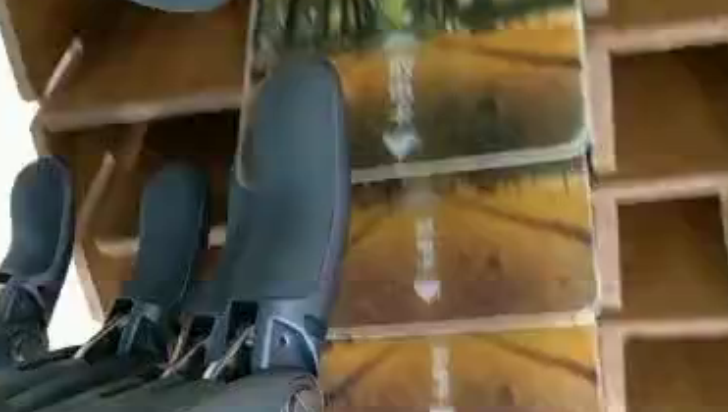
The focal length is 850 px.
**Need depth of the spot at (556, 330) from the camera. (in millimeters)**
Approx. 154 mm.

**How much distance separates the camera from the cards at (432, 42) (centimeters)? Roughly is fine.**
Approx. 14 cm.

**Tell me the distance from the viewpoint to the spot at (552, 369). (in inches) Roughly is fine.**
Approx. 6 in.

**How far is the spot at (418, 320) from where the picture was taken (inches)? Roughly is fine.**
Approx. 6 in.

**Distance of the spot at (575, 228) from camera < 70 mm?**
No.

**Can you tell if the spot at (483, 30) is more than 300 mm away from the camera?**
No.

